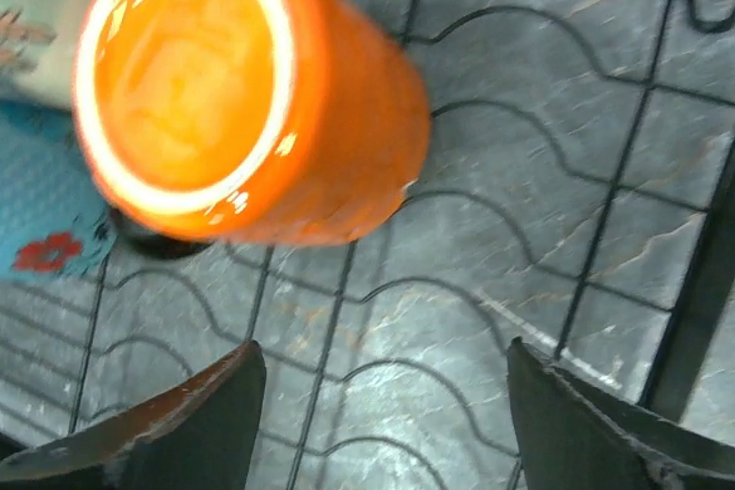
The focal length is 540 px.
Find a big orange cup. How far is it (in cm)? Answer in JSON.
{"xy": [254, 114], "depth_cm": 13.6}
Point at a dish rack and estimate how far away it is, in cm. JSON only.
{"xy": [621, 96], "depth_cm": 20.8}
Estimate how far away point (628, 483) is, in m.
0.08
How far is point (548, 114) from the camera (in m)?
0.22
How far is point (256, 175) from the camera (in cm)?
13.6
